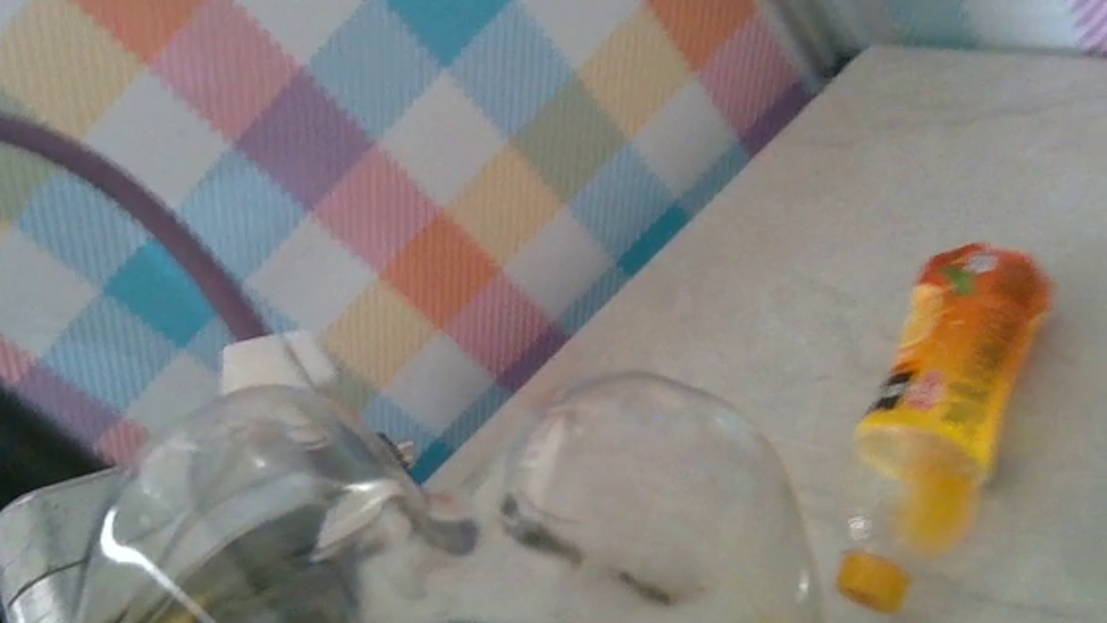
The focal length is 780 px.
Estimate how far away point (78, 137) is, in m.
0.619
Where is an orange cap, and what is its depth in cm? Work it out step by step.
Pixel: (874, 582)
Edges: (864, 604), (881, 555)
Span in pixels = sqrt((881 - 864)^2 + (604 - 555)^2) = 52 px
Actual span ≈ 2.5 cm
Distance from the camera = focal length * actual span / span in pixels = 780 * 2.5 / 52 = 37.5 cm
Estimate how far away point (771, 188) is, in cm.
67.5
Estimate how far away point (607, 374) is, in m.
0.676
